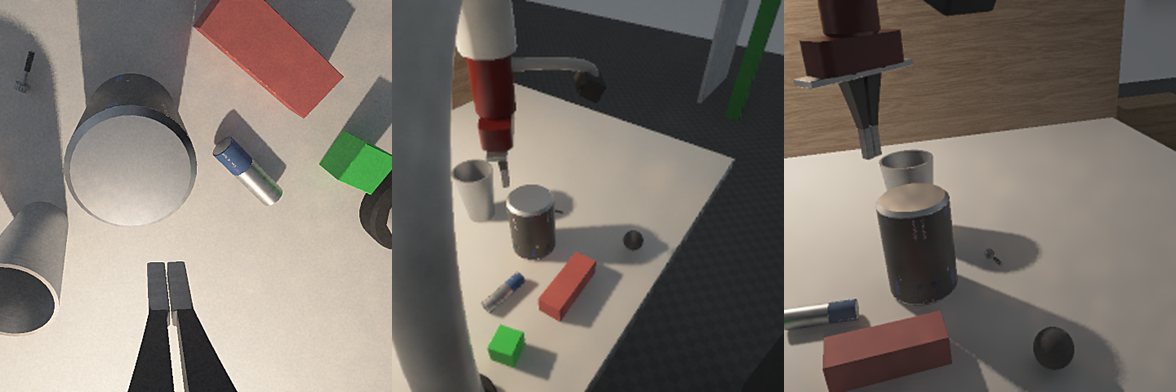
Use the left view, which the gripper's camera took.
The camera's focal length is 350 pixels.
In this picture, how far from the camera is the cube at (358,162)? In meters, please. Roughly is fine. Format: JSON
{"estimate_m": 0.30}

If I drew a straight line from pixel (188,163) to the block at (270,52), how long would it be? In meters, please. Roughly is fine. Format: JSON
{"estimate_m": 0.11}

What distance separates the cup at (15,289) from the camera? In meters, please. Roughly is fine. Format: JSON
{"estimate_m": 0.27}

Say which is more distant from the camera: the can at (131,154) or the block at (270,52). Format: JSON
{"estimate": "block"}

